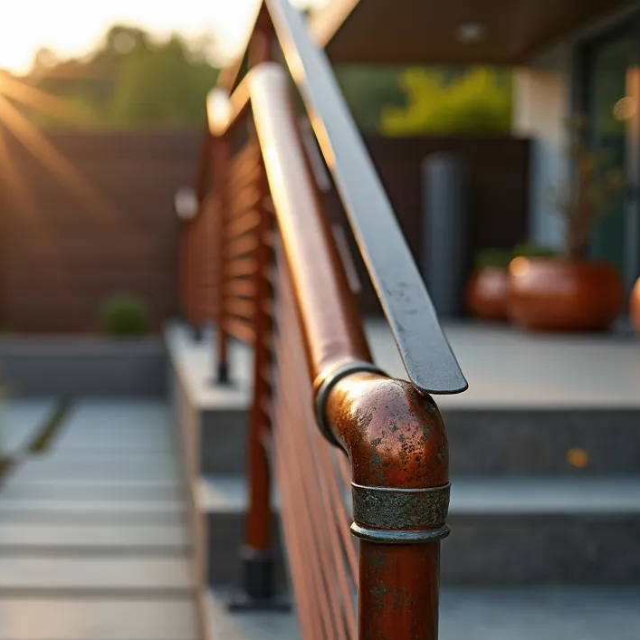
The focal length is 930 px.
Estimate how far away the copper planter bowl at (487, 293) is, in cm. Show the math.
Opposite edges: (487, 265), (487, 320)
Real span ≈ 35.1 cm
Apparent span = 320 - 265 = 55 px
Depth = focal length * real span / apparent span = 930 * 35.1 / 55 = 593.5 cm
